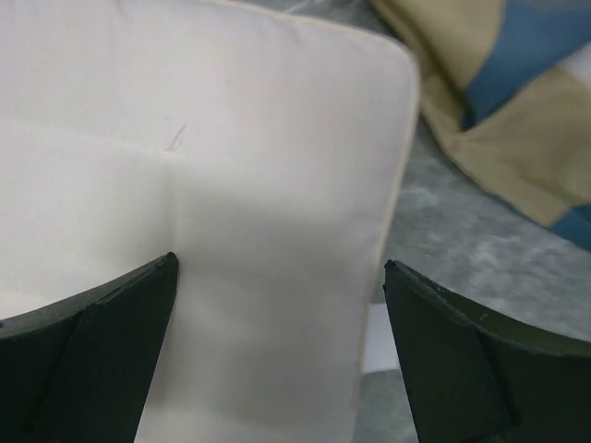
- Relative to the TCP, is the pillow at (x=232, y=185) off to the right? Write 1 for yes and 0 for no.
- 0
